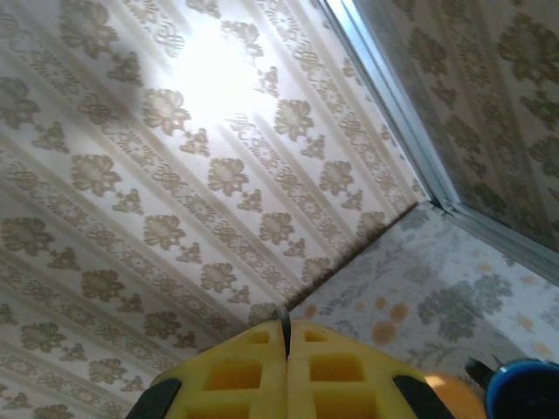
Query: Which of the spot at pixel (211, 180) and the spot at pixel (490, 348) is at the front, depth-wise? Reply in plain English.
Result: From the camera's viewpoint, the closer of the spot at pixel (211, 180) and the spot at pixel (490, 348) is the spot at pixel (490, 348).
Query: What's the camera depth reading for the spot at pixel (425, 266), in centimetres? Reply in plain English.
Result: Looking through the camera, the spot at pixel (425, 266) is about 56.4 cm away.
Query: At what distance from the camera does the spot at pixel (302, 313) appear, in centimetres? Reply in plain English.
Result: From the viewpoint of this photo, the spot at pixel (302, 313) is 65.9 cm away.
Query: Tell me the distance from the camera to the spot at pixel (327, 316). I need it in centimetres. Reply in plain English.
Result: The distance from the camera to the spot at pixel (327, 316) comes out to 61.8 cm.
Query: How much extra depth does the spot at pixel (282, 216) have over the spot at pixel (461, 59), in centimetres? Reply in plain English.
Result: The front-to-back separation from the spot at pixel (461, 59) back to the spot at pixel (282, 216) is 23.6 cm.
